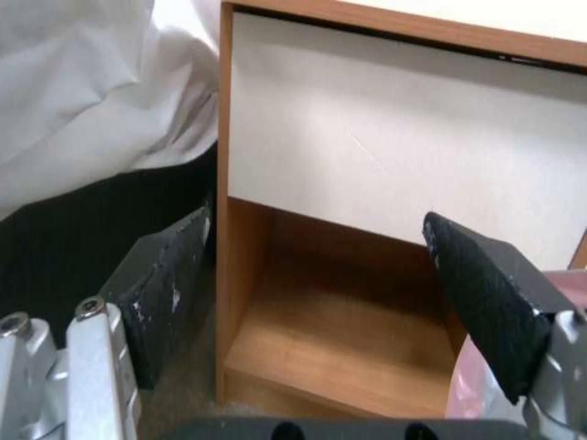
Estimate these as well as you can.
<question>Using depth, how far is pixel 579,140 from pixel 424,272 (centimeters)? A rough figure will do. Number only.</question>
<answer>41</answer>
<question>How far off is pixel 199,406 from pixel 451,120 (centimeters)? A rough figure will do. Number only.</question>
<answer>45</answer>
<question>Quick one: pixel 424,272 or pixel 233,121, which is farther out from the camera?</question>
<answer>pixel 424,272</answer>
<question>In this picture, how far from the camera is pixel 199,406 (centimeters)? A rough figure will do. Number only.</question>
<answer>46</answer>
